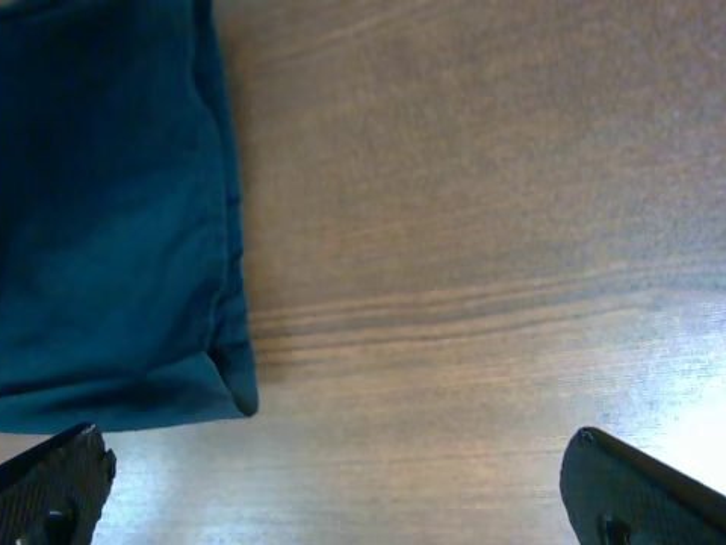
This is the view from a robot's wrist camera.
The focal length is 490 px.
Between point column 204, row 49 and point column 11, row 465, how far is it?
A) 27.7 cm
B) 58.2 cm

A)

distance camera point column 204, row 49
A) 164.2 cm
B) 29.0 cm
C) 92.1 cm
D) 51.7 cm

B)

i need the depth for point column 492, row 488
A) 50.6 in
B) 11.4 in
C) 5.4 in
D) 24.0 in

B)

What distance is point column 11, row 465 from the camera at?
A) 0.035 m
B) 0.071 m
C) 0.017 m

B)

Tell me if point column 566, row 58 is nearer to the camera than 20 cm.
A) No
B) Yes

A)

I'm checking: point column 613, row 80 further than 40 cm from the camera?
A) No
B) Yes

A)

